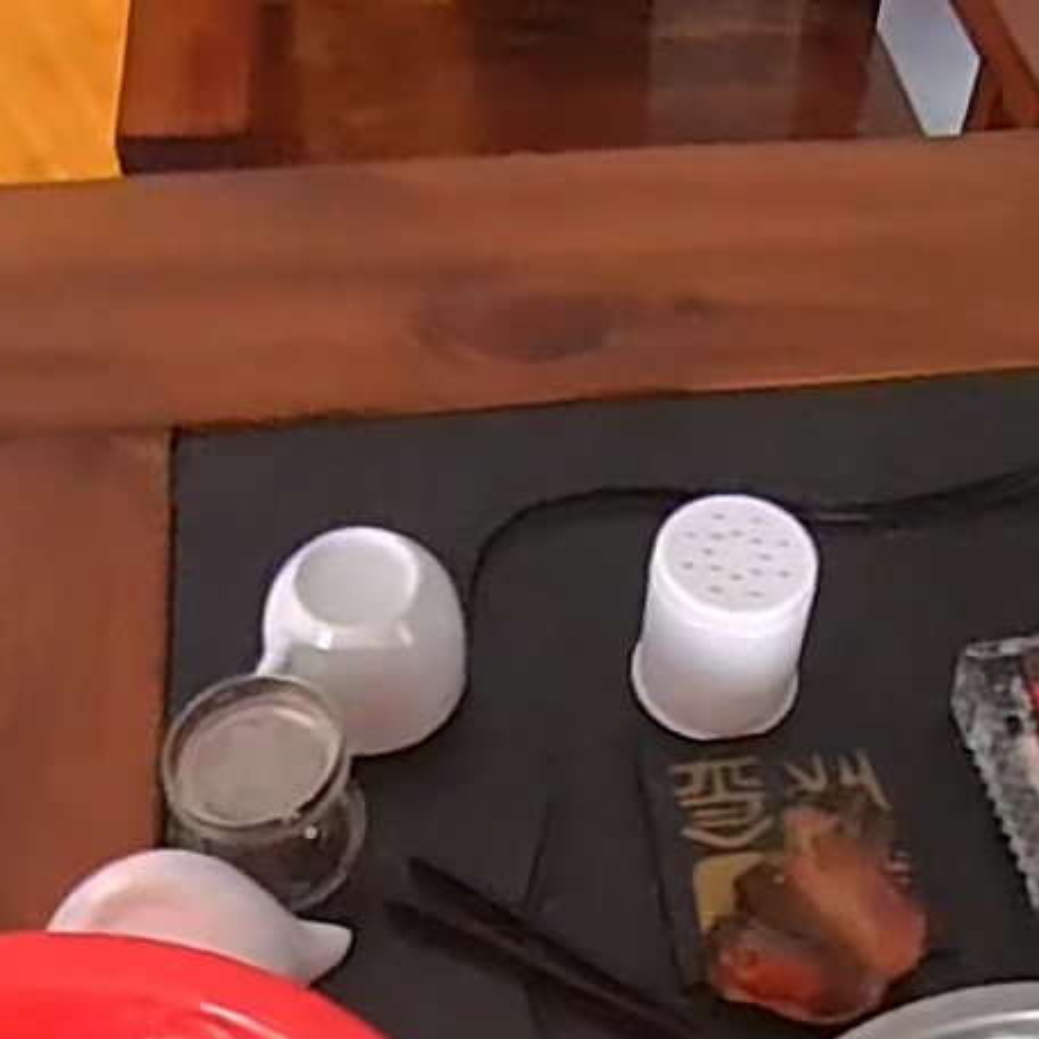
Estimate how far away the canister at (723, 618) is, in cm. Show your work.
Endpoints: (720, 494), (720, 741)
Physical size ≈ 9.8 cm
Apparent size = 741 - 494 = 247 px
Focal length ≈ 1490 px
Distance from the camera = focal length × physical size / apparent size = 1490 × 9.8 / 247 = 59.1 cm
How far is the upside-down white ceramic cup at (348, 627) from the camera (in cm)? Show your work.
Endpoints: (360, 525), (360, 757)
Physical size ≈ 8.9 cm
Apparent size = 757 - 525 = 232 px
Distance from the camera = focal length × physical size / apparent size = 1490 × 8.9 / 232 = 57.2 cm
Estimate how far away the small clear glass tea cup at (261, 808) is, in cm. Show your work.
Endpoints: (294, 678), (295, 912)
Physical size ≈ 8.4 cm
Apparent size = √((295 - 294)² + (912 - 678)²) = 234 px
Distance from the camera = focal length × physical size / apparent size = 1490 × 8.4 / 234 = 53.5 cm
